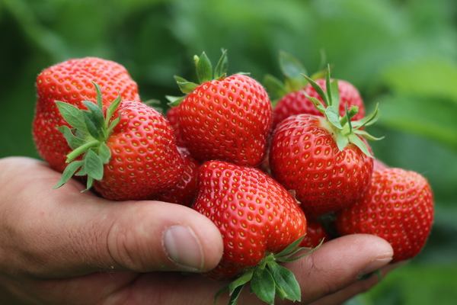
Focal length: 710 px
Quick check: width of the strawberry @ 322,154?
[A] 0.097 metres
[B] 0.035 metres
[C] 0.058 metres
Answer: B
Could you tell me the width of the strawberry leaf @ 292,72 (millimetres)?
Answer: 9 millimetres
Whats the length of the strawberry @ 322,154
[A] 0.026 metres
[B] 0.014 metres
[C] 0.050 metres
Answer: C
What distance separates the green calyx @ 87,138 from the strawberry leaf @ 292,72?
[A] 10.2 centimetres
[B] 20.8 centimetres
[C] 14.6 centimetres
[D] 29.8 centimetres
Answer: A
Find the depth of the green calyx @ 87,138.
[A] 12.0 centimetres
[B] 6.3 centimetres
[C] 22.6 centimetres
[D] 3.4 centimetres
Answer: C
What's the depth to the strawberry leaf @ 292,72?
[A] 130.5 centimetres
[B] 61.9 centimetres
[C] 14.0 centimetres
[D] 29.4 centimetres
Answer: D
